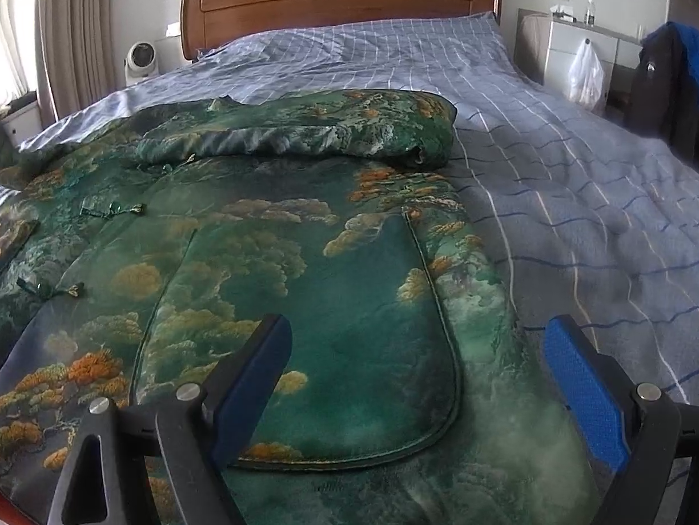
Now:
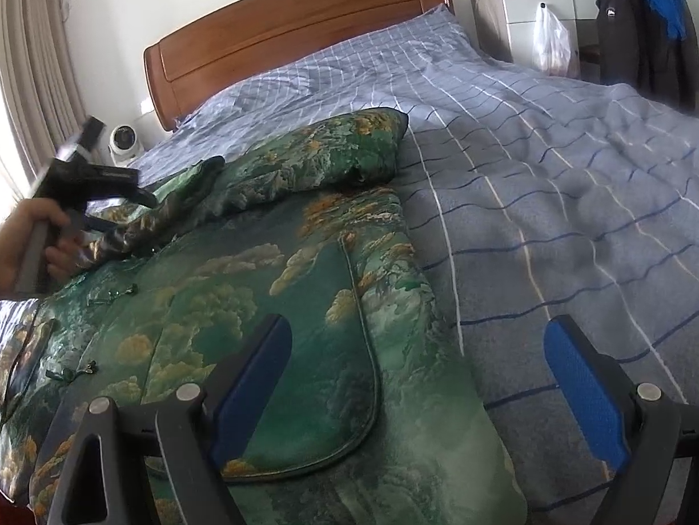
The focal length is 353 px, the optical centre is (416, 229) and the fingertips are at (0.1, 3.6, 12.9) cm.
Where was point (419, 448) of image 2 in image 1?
[512, 445]
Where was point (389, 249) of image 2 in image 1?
[464, 237]
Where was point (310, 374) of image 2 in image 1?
[377, 354]
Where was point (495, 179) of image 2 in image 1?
[545, 196]
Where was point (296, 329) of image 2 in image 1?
[360, 300]
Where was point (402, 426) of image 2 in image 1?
[491, 422]
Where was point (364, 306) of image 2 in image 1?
[439, 291]
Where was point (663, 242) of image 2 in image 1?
[689, 294]
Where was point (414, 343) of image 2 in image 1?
[502, 339]
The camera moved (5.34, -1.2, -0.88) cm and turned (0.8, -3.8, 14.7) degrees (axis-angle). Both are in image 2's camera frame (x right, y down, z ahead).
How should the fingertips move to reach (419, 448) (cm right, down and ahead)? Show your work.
Same point in image 1: (512, 445)
Lens distortion: too large to triangulate
Estimated depth ≈ 10.3 cm
Right of the camera ≈ 0.1 cm
Down from the camera ≈ 7.4 cm
From the fingertips = (right, down, depth) - fingertips = (0.1, 7.4, 10.3) - (0.1, 3.6, 12.9) = (0.0, 3.8, -2.6) cm
Between the fingers? no
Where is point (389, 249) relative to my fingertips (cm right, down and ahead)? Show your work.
Same point in image 1: (464, 237)
Lens distortion: small
With the camera's turn undone = (464, 237) rotated by (-0.8, 3.8, -14.7) degrees = (489, 226)
Disparity in x = 489 - 389 = 100 px
Pixels from centre = 489 - 416 = 73 px
Depth = (focal length · move right - pixels from centre · move ahead) / disparity = (353 · 5.34 - 73 · (-0.88)) / 100 = (1885.02 - (-64.24)) / 100 = 1949.26 / 100 = 19.5 cm
Right of the camera = (x - centre x) · depth / focal length = (389 - 416) · 19.5 / 353 = -1.5 cm
Down from the camera = (y - centre y) · depth / focal length = (249 - 229) · 19.5 / 353 = 1.1 cm
From the fingertips = (right, down, depth) - fingertips = (-1.5, 1.1, 19.5) - (0.1, 3.6, 12.9) = (-1.6, -2.5, 6.6) cm
Between the fingers? no
